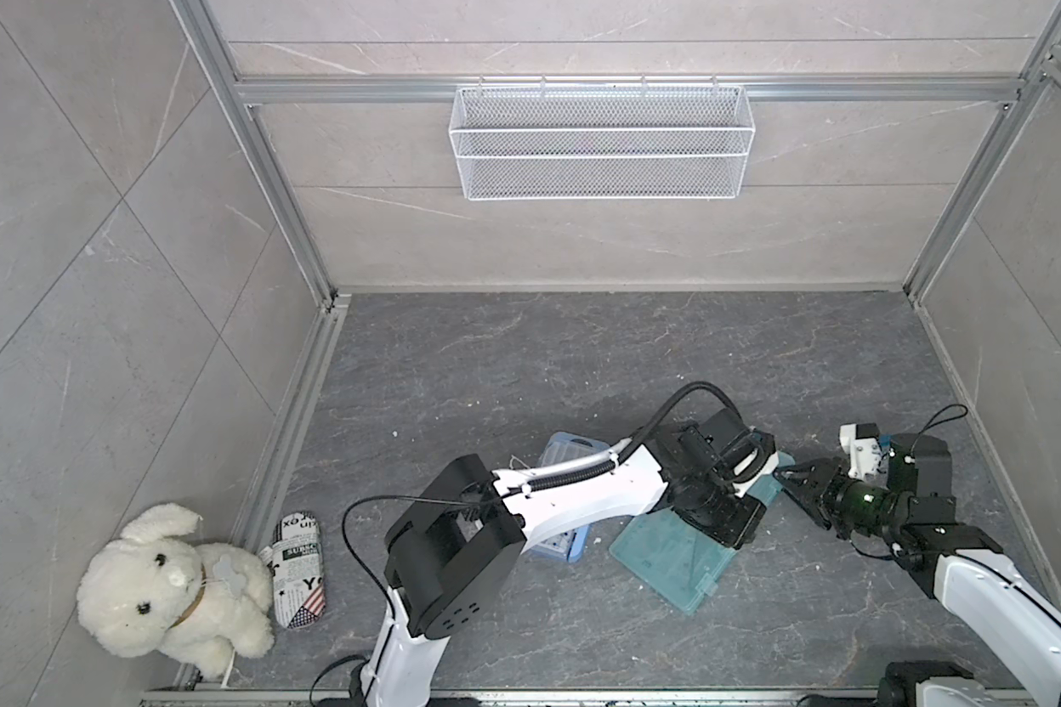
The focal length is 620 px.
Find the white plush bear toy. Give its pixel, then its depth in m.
(152, 589), 0.692 m
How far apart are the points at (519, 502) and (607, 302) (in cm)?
74.1
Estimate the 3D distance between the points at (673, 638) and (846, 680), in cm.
22.3
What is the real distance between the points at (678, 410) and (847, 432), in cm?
29.6
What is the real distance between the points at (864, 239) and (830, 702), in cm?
79.7
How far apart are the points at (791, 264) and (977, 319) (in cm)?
33.8
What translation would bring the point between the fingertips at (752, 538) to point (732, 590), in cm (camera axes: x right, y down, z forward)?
-1.8, 8.5, 4.1
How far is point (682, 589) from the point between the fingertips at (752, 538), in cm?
11.6
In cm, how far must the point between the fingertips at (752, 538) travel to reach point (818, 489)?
12.5
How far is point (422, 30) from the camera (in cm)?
88.4
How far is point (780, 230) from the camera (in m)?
1.162
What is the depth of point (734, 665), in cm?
80.1
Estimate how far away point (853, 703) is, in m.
0.767
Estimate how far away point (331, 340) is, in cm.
118.3
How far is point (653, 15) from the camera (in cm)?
86.5
